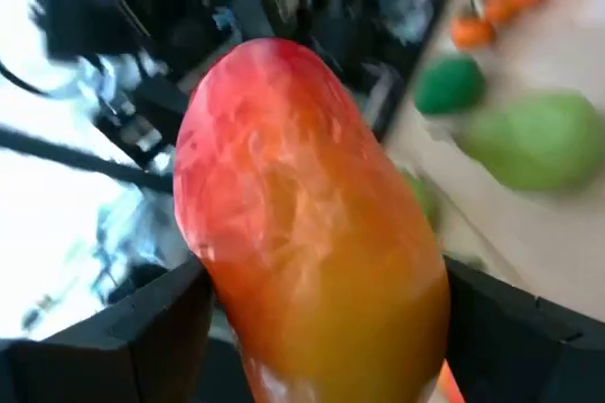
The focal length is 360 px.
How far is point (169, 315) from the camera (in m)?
0.072
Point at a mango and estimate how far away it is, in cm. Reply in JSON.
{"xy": [306, 242], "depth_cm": 7.3}
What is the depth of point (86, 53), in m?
0.297
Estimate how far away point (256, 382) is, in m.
0.081
